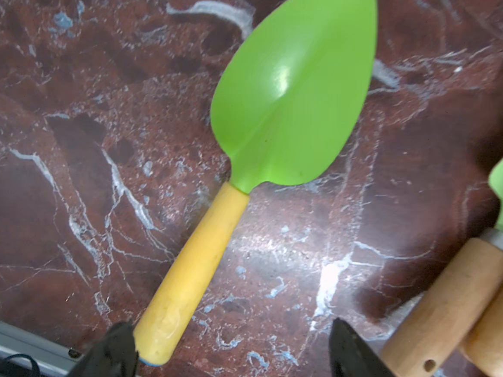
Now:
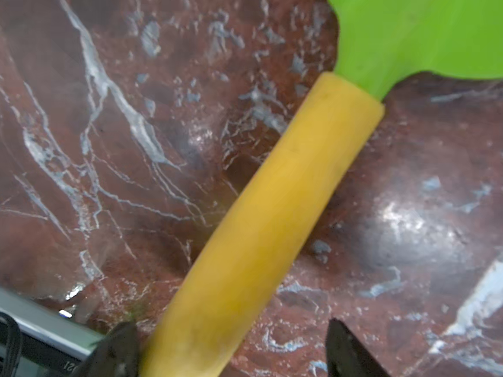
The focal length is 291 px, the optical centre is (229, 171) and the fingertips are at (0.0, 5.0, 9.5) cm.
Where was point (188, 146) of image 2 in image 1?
[166, 218]
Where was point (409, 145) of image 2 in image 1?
[271, 211]
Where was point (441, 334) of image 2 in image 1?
[313, 316]
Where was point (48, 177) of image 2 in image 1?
[80, 243]
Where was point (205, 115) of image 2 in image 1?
[175, 202]
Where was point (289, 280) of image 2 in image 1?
[227, 294]
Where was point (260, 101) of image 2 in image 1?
[201, 194]
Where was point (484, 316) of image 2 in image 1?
[329, 300]
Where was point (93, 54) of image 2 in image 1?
[117, 175]
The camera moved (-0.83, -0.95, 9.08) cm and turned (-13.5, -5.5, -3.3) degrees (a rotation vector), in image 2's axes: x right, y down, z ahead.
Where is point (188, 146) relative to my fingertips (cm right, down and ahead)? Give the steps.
Match in image 1: (166, 218)
Lens distortion: small
Without the rotation = (166, 218) rotated by (13.5, 5.5, 3.3) degrees = (195, 146)
Parallax in x = 195 - 188 = 7 px, too small to triangulate
Depth by eye: about 9.7 cm
Right of the camera = (x - centre x) * depth / focal length = (188 - 229) * 9.7 / 291 = -1.4 cm
Down from the camera = (y - centre y) * depth / focal length = (146 - 171) * 9.7 / 291 = -0.8 cm
From the fingertips = (right, down, depth) - fingertips = (-1.4, -0.8, 9.7) - (0.0, 5.0, 9.5) = (-1.4, -5.8, 0.2) cm
If I closed now, would that point be between the fingertips? no
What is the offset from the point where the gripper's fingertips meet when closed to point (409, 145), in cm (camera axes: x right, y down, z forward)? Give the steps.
Match in image 1: (271, 211)
Lens distortion: small
Without the rotation = (271, 211) rotated by (13.5, 5.5, 3.3) degrees = (299, 145)
Parallax in x = 299 - 409 = -110 px
Pixels from centre = 299 - 229 = 70 px
Depth = (focal length * move right - pixels from centre * move ahead) / parallax = (291 * (-0.83) - 70 * 9.08) / (-110) = (-241.53 - 635.6) / (-110) = -877.13 / (-110) = 8.0 cm
Right of the camera = (x - centre x) * depth / focal length = (409 - 229) * 8.0 / 291 = 4.9 cm
Down from the camera = (y - centre y) * depth / focal length = (145 - 171) * 8.0 / 291 = -0.7 cm
From the fingertips = (right, down, depth) - fingertips = (4.9, -0.7, 8.0) - (0.0, 5.0, 9.5) = (4.9, -5.7, -1.5) cm
If I closed now, would that point be between the fingertips? no
